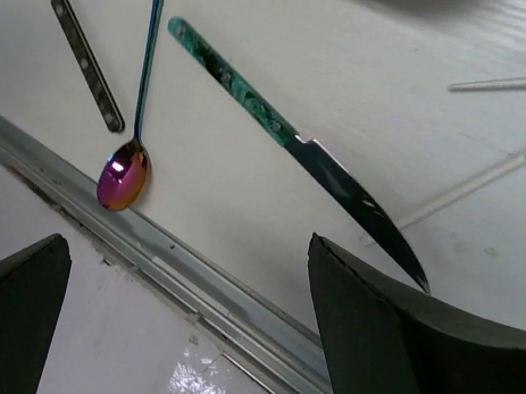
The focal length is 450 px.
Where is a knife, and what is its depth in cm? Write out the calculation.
Location: (311, 154)
Opposite edges: (174, 17), (422, 268)
Apparent size = √((422 − 174)² + (268 − 17)²) = 353 px
Real size ≈ 22.0 cm
Distance = focal length × real size / apparent size = 450 × 22.0 / 353 = 28.0 cm
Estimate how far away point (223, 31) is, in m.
0.287
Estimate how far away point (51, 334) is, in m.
0.129
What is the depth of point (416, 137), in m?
0.247
